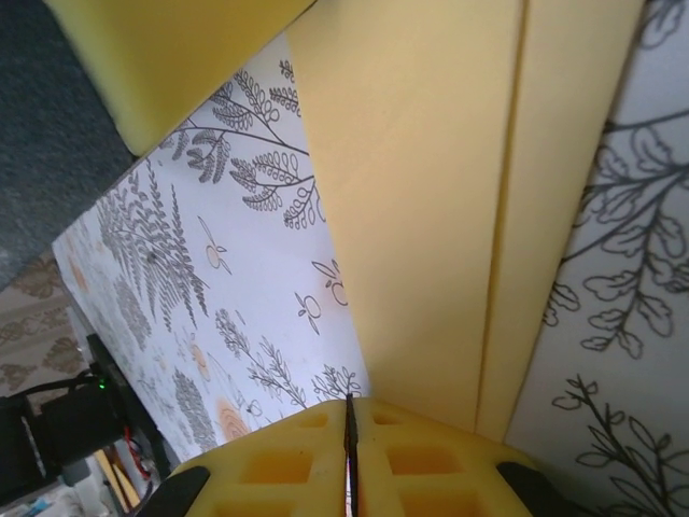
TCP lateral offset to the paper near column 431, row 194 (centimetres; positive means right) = 1.1
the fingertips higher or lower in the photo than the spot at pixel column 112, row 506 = higher
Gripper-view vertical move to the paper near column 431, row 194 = up
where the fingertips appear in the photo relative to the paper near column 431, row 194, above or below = below
